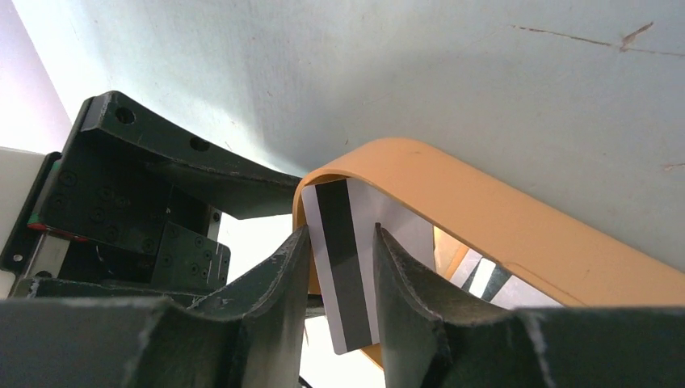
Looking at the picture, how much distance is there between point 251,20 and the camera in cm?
18.1

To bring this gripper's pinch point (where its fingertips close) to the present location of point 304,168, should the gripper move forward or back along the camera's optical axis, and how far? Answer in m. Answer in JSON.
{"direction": "forward", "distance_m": 0.059}

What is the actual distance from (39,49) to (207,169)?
1.909 ft

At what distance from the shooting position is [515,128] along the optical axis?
0.386ft

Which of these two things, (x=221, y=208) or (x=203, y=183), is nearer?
(x=203, y=183)

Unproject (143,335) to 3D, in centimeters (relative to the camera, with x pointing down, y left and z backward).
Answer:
(1.3, 1.8, -3.1)

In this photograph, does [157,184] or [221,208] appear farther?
[221,208]

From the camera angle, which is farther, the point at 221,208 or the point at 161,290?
the point at 221,208

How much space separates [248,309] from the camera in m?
0.07

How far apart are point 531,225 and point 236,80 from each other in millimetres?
184

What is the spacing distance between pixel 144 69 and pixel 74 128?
0.621ft

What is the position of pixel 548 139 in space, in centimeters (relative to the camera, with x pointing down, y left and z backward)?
(-1.8, -6.6, -11.2)

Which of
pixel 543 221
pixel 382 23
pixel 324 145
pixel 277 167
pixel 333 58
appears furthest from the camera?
pixel 277 167

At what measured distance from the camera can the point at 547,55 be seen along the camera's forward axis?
102mm

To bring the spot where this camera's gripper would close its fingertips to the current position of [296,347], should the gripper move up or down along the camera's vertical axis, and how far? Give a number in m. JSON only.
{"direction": "down", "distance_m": 0.028}

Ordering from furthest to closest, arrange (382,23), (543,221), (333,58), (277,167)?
(277,167), (333,58), (382,23), (543,221)

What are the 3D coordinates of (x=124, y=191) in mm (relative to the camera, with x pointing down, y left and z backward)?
(-1, 98, -154)

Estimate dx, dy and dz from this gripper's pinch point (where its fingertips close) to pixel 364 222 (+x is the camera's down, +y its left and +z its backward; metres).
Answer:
(-0.005, -0.010, 0.004)

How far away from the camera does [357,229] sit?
146mm

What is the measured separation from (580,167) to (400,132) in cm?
6.8

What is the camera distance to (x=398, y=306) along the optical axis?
0.276ft

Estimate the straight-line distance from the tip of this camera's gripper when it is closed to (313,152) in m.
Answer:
0.06

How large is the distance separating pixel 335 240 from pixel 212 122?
6.60 inches

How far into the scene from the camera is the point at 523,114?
0.374ft

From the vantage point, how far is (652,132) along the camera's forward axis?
94mm

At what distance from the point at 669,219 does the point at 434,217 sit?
0.223 ft

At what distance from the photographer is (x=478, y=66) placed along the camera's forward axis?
4.59 inches
